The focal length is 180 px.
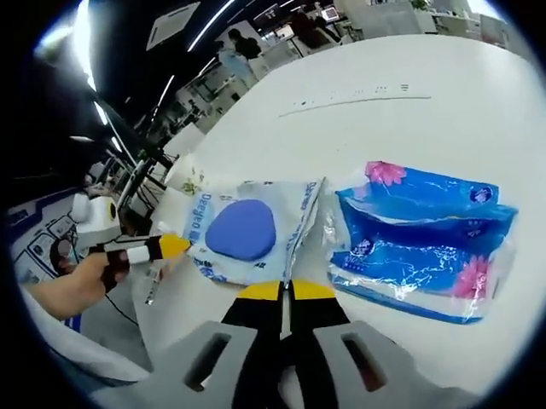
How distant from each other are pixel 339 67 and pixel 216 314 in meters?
0.558

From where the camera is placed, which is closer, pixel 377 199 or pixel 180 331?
pixel 377 199

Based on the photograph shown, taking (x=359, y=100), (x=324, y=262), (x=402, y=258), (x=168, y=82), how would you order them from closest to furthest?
1. (x=402, y=258)
2. (x=324, y=262)
3. (x=359, y=100)
4. (x=168, y=82)

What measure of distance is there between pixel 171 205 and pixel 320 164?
428mm

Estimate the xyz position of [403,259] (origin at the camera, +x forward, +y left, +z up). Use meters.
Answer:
(0.095, -0.081, -0.040)

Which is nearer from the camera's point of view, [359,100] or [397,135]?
[397,135]

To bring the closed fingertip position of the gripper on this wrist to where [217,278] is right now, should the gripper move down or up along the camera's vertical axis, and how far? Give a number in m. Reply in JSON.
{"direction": "down", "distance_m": 0.031}

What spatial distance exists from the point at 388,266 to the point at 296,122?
0.266m

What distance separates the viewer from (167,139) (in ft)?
13.339

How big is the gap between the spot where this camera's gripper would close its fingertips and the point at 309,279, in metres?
0.015

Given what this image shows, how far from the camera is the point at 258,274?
0.149 meters

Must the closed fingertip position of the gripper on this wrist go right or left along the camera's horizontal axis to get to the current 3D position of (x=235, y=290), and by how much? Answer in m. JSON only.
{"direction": "left", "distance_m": 0.059}

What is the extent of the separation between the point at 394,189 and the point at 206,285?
227 millimetres

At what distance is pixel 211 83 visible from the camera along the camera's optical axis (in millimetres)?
3936

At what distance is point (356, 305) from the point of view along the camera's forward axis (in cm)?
10.2

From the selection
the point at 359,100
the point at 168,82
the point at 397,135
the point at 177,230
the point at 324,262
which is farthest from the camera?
the point at 168,82

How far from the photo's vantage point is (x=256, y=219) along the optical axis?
188mm

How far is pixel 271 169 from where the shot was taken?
9.79 inches

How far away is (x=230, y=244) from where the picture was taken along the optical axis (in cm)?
18.8

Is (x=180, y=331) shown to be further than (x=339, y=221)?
Yes

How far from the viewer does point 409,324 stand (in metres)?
0.072

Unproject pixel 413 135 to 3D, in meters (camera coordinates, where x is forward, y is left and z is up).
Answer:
(0.145, -0.141, 0.069)

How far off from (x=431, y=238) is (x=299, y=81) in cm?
51.1

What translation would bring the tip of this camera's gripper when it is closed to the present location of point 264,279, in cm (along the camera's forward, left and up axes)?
(1.3, 2.5, -1.2)

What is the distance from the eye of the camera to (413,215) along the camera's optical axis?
86 millimetres

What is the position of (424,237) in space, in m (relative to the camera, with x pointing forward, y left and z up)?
(0.085, -0.090, -0.024)

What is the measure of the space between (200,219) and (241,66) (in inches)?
130.81
